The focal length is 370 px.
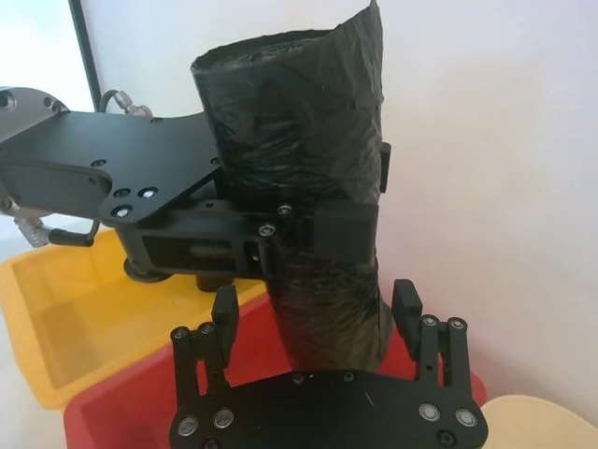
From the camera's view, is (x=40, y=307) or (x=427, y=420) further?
(x=40, y=307)

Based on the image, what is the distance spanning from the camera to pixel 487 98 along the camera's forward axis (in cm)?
23.1

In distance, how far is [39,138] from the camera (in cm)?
15.0

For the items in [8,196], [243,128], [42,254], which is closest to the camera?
[243,128]

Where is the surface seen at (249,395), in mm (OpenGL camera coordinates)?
(-16, -51, -110)

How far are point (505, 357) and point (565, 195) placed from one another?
13.9cm

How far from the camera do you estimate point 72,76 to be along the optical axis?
759 mm

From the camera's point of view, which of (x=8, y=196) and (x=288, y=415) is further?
(x=8, y=196)

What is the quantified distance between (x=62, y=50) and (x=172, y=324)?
0.66 meters

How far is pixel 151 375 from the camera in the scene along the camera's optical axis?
0.887 feet

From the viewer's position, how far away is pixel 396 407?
0.10 metres

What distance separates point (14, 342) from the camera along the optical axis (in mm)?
273

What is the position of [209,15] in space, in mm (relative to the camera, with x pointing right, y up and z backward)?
(-106, 243, -423)

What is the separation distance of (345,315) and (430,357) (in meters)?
0.03

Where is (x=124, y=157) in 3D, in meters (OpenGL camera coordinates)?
(-0.064, 0.024, -0.132)

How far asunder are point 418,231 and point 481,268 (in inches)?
2.28

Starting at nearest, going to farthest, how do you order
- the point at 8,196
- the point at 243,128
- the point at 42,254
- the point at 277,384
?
the point at 243,128
the point at 277,384
the point at 8,196
the point at 42,254

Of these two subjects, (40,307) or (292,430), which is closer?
(292,430)

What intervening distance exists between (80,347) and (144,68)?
45.0 cm

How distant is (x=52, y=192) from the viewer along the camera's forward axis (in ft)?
0.47

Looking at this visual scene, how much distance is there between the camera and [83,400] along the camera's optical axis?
240 millimetres

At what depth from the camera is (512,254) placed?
0.25 metres

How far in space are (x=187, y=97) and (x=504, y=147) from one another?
0.43m
